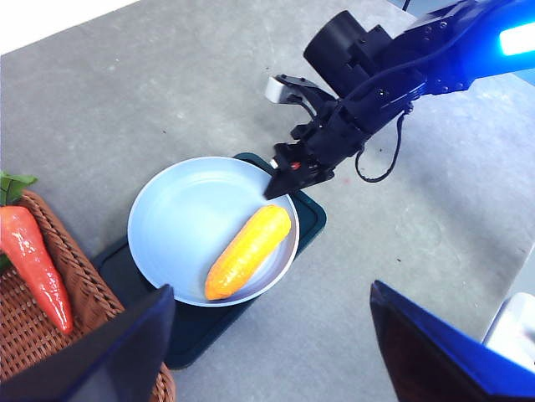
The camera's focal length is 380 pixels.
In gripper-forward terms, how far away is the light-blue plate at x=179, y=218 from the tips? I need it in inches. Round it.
14
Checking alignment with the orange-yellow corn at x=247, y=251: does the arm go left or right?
left
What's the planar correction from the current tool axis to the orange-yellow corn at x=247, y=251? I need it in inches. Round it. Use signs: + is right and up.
[-1, -5]
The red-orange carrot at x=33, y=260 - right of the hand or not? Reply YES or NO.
NO
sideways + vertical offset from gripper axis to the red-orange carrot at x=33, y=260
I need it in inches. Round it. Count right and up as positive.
[-9, -5]
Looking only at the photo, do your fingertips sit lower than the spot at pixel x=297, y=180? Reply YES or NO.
YES
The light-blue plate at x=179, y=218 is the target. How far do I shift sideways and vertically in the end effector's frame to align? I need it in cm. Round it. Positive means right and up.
[-12, -12]
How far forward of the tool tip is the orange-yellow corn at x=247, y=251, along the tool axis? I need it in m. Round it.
0.29
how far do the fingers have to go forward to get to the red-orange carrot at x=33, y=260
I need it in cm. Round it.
23
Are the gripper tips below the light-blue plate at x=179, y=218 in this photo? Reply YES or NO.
YES
